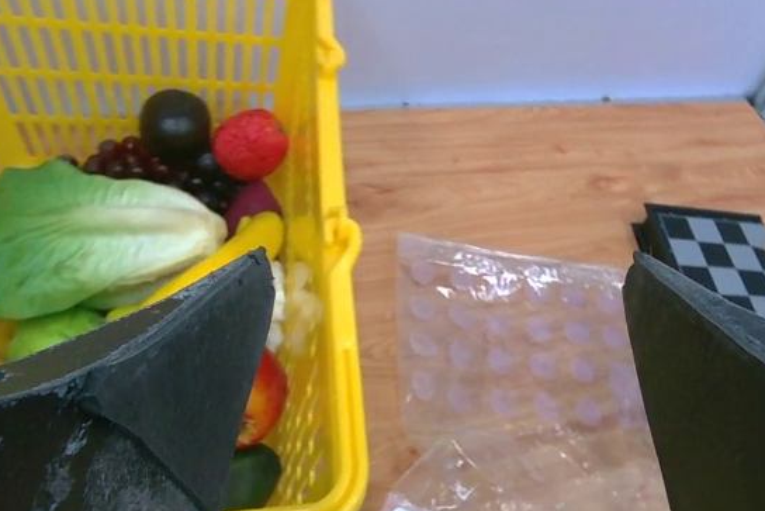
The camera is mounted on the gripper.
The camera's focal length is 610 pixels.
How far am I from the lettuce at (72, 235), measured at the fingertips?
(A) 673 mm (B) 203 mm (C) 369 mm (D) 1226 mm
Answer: C
